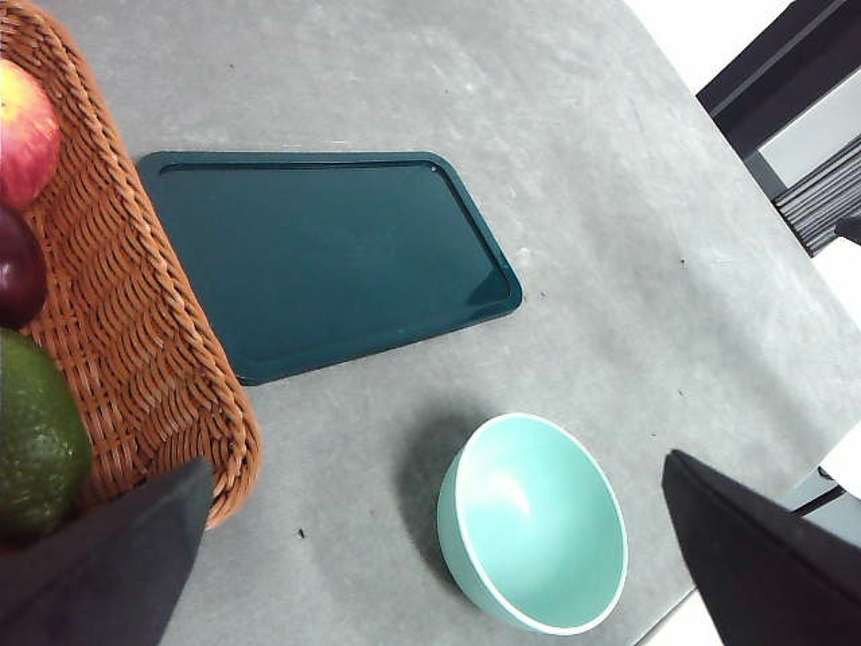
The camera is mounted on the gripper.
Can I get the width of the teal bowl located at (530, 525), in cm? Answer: 12.0 cm.
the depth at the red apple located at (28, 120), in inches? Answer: 10.7 in.
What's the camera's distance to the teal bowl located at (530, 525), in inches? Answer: 15.1 in.
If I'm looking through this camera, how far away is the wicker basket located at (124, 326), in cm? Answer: 29.8 cm.
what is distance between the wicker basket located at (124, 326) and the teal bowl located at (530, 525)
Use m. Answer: 0.260 m.
